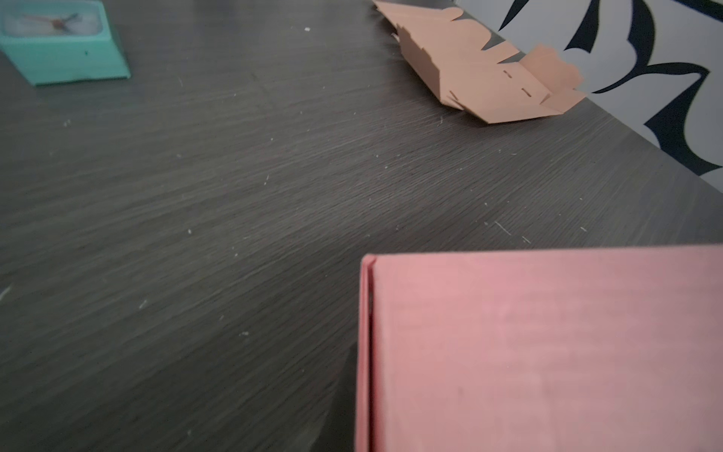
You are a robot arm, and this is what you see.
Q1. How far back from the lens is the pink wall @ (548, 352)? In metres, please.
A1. approximately 0.051 metres

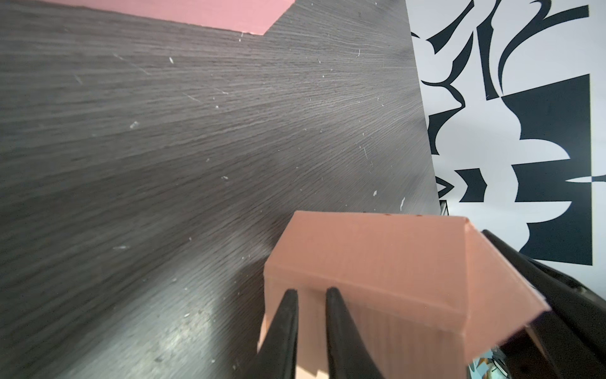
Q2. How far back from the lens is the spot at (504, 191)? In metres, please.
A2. approximately 0.569 metres

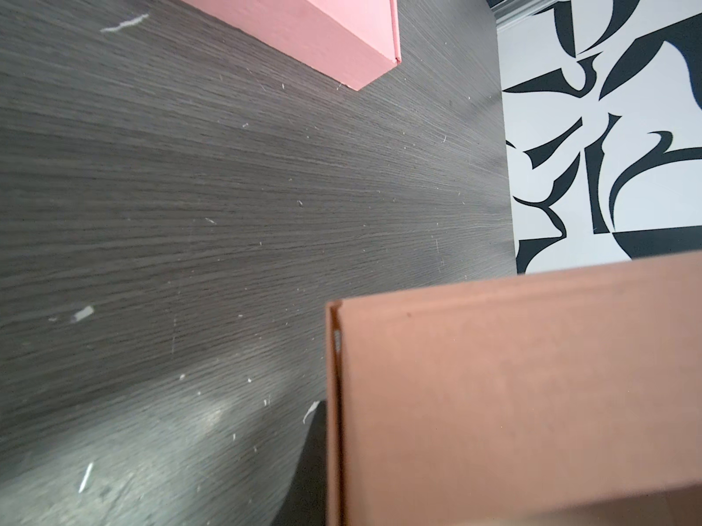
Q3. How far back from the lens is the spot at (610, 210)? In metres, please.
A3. approximately 0.582 metres

